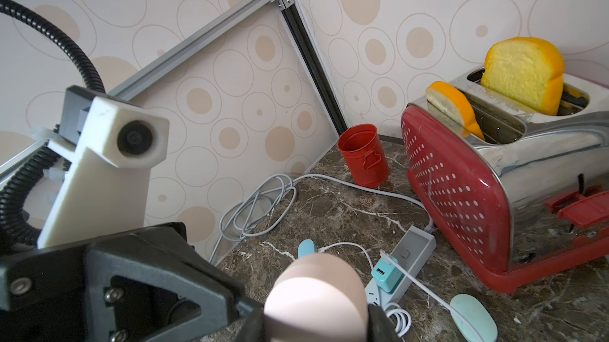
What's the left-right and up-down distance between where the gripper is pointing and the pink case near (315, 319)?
left: 0.1 cm, up: 1.3 cm

